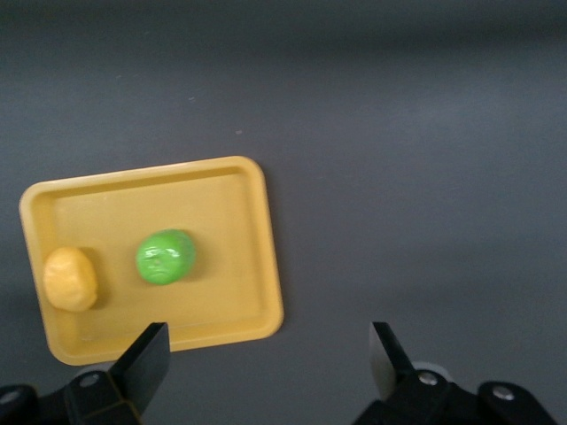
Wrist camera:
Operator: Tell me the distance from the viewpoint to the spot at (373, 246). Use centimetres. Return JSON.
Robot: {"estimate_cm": 52.4}
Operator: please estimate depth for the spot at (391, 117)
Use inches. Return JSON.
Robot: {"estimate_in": 20.0}
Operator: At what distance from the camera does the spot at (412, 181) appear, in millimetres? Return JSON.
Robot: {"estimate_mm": 518}
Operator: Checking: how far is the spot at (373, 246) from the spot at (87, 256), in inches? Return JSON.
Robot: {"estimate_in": 16.8}
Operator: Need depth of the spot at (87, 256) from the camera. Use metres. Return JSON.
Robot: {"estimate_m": 0.498}
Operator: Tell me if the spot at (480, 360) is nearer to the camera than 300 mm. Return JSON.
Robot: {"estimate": false}
